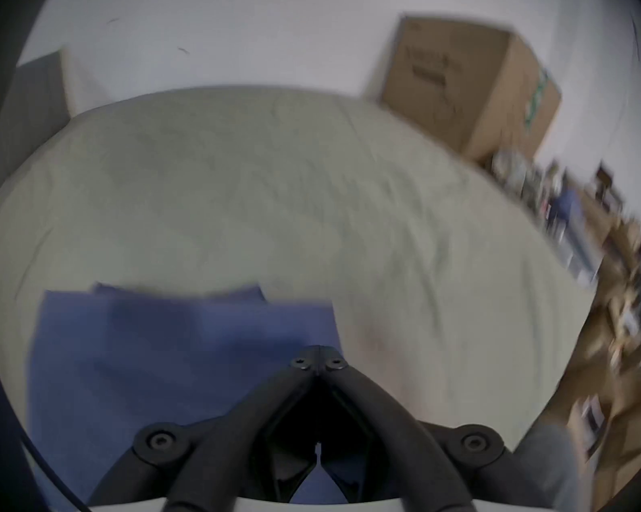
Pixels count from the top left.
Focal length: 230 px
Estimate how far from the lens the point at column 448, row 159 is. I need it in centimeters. 55.6 centimeters
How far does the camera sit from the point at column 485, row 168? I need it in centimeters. 62.6 centimeters
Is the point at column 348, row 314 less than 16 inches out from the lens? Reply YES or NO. YES
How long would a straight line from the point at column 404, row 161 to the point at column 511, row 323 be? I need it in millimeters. 362 millimeters
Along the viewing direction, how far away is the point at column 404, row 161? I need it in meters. 0.431 meters
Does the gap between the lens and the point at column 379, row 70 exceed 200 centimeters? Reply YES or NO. NO
